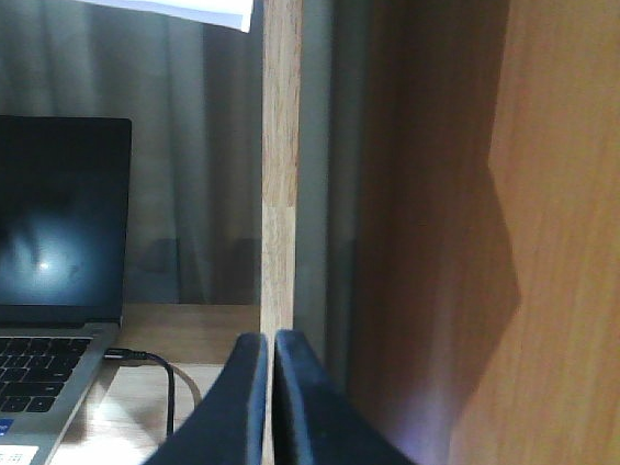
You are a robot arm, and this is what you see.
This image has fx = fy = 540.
Wrist camera view: which way, up or down, to aim the gripper at the upright wooden post at <280, 155>? Answer: Up
Tool tip moves 12 cm along its heading. Still short of the upright wooden post at <280, 155> afterwards? Answer: Yes
